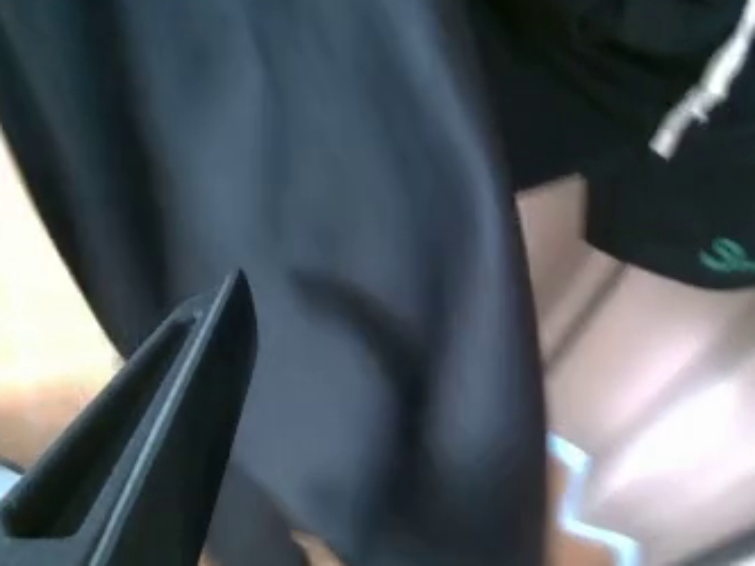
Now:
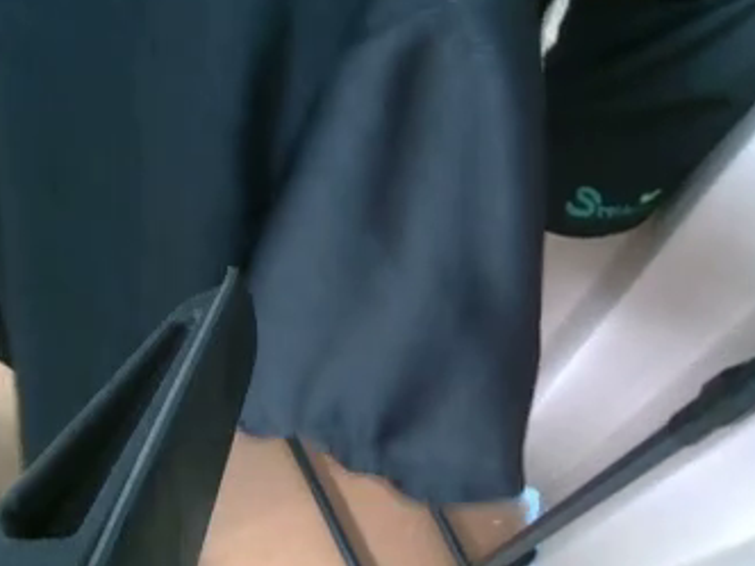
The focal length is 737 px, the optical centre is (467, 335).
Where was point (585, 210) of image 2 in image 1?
[720, 261]
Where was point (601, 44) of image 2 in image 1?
out of view
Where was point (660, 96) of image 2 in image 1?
out of view
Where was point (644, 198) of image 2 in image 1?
out of view
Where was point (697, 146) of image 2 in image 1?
out of view
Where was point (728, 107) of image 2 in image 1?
out of view
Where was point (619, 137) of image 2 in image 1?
out of view
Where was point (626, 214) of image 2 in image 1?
out of view
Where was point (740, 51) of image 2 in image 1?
out of view
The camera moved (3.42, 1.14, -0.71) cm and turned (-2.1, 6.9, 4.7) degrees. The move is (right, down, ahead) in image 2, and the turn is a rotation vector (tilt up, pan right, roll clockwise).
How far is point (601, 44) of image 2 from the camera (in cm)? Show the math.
Match in image 1: out of view, so can't triangulate
Depth by eye ≈ 57.9 cm
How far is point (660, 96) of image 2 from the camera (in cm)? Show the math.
Match in image 1: out of view, so can't triangulate
Depth by eye ≈ 59.8 cm
